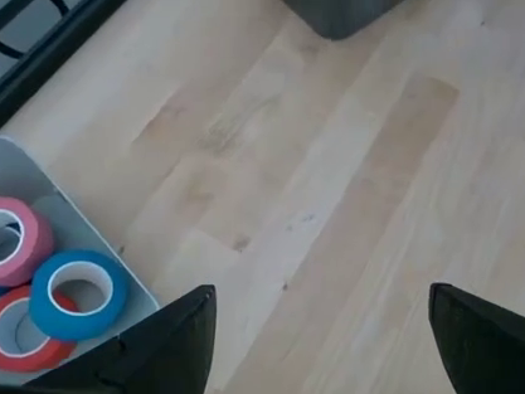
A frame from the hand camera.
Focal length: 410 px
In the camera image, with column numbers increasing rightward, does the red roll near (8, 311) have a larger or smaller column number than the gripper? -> smaller
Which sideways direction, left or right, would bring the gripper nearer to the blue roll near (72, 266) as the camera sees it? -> left
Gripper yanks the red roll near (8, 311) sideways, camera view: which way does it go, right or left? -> right
